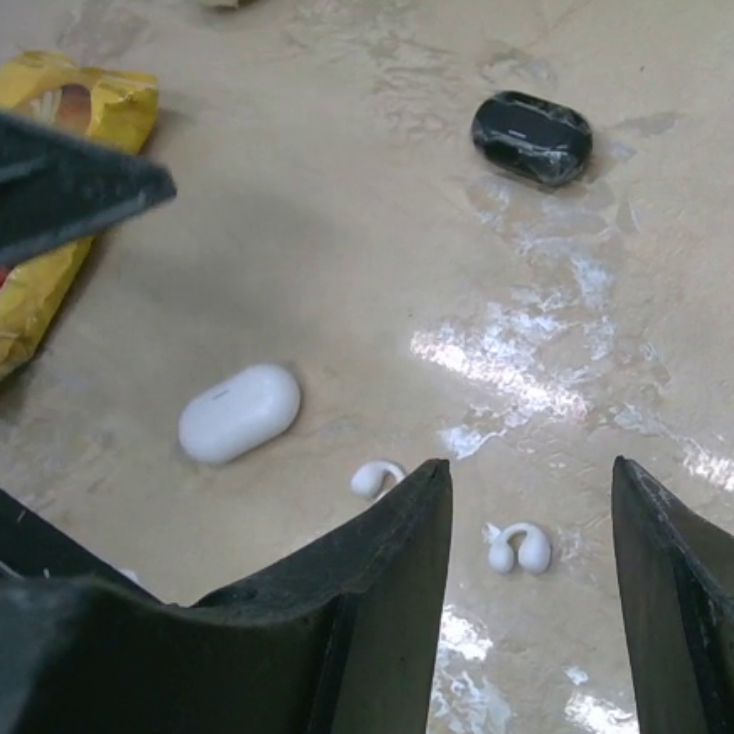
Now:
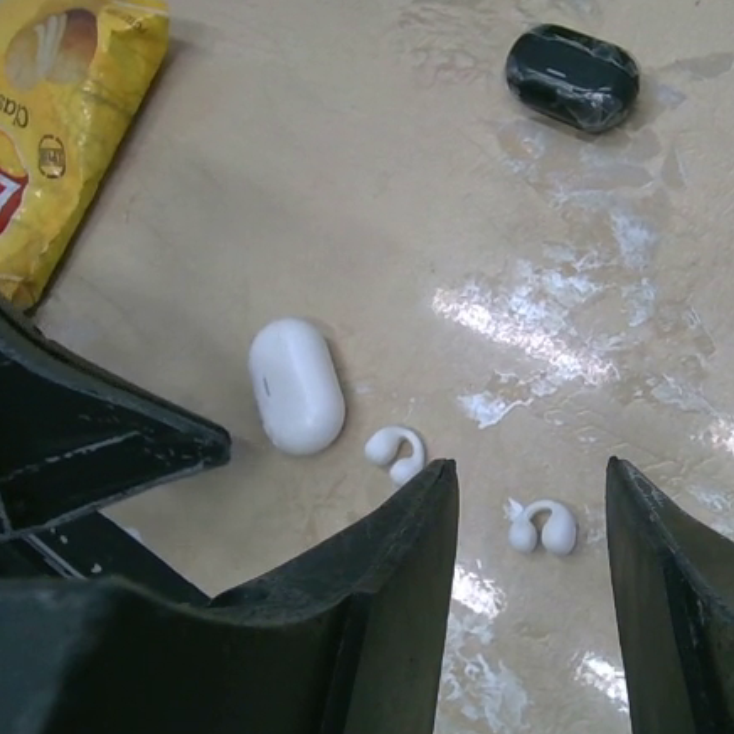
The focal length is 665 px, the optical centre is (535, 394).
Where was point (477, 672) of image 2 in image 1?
[462, 688]
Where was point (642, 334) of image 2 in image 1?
[604, 366]
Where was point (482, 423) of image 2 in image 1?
[460, 454]
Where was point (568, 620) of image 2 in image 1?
[545, 634]
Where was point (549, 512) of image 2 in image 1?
[525, 534]
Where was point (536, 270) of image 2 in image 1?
[505, 311]
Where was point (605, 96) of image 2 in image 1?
[562, 154]
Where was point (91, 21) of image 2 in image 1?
[85, 95]
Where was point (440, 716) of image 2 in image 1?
[429, 730]
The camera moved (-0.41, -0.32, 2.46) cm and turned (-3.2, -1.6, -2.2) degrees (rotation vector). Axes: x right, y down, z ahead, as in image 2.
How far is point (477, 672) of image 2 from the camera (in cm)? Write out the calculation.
In image 1: (462, 688)
Lens distortion: small
Without the rotation = (462, 688) rotated by (3.2, 1.6, 2.2) degrees = (472, 641)
Parallax in y = 641 - 672 = -31 px
Pixels from centre = 641 - 394 = 247 px
Depth = (focal length * move down - pixels from centre * move ahead) / parallax = (665 * (-0.32) - 247 * 2.46) / (-31) = (-212.8 - 607.62) / (-31) = -820.42 / (-31) = 26.5 cm
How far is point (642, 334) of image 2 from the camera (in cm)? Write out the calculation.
In image 1: (604, 366)
Lens distortion: small
Without the rotation = (604, 366) rotated by (3.2, 1.6, 2.2) degrees = (625, 332)
Parallax in x = 625 - 642 = -17 px
Pixels from centre = 625 - 535 = 90 px
Depth = (focal length * move right - pixels from centre * move ahead) / parallax = (665 * (-0.41) - 90 * 2.46) / (-17) = (-272.65 - 221.4) / (-17) = -494.05 / (-17) = 29.1 cm
